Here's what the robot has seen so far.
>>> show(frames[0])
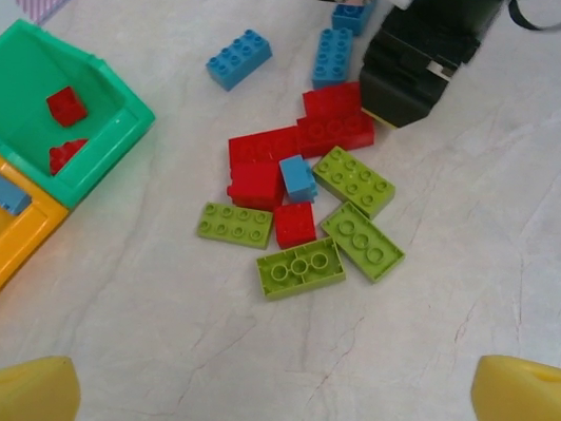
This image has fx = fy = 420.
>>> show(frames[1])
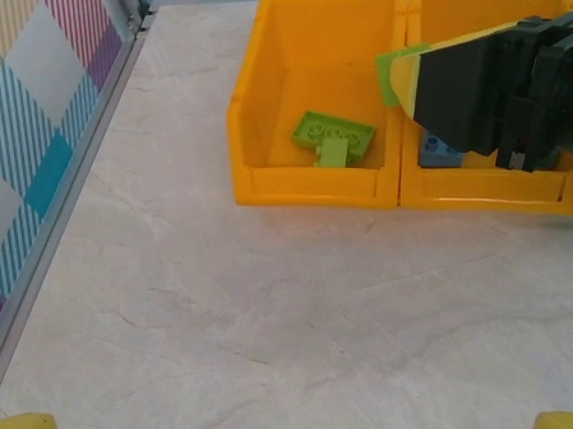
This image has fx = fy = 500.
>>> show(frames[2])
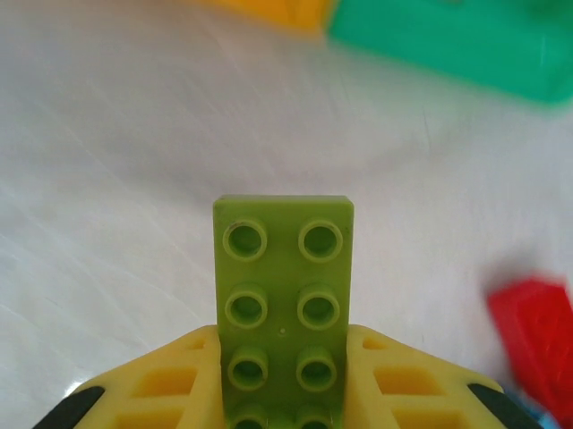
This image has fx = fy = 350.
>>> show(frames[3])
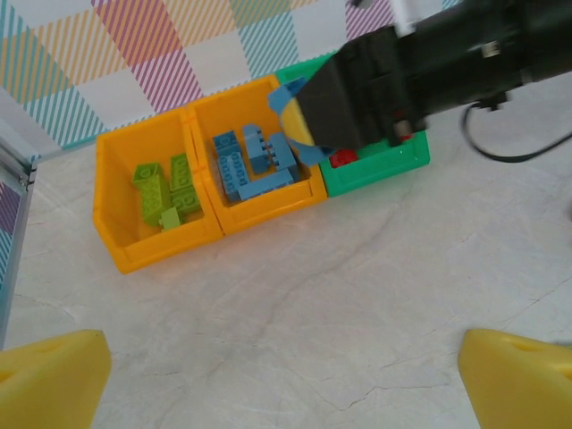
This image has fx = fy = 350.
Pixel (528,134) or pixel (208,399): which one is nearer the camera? Pixel (208,399).
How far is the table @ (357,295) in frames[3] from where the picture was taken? Approximately 13.6in.
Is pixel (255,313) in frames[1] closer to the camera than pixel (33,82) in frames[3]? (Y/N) Y.
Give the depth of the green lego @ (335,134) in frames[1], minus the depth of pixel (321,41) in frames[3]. -6.9in.
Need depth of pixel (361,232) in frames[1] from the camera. Approximately 14.9in.
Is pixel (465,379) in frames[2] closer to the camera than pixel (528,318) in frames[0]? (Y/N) Y.
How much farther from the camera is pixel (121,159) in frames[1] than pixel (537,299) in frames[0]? 6.4in.
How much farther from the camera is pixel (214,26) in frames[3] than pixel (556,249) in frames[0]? 8.4in.
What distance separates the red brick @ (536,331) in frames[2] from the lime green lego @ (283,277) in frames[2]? Approximately 6.4in.
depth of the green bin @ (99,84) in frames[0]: Approximately 16.0in.
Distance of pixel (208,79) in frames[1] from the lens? Approximately 19.8in.
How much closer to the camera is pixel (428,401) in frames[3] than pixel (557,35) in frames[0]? 4.1in.
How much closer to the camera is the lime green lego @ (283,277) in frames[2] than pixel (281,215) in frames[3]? 13.4in.
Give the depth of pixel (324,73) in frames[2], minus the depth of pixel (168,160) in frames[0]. -9.3in.
